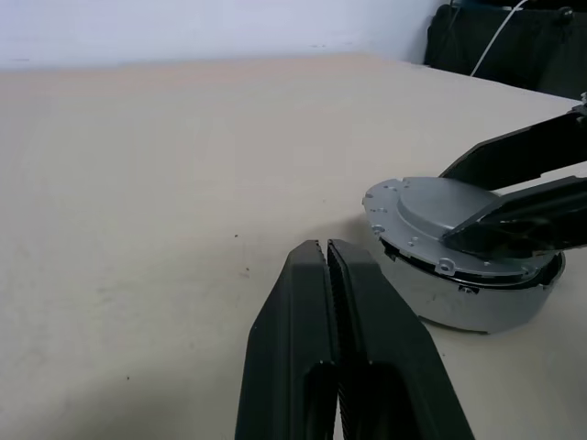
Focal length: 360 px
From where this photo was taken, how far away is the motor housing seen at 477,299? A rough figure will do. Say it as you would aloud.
Fifteen centimetres

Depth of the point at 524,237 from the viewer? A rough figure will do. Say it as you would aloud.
Fourteen centimetres

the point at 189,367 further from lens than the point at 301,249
Yes

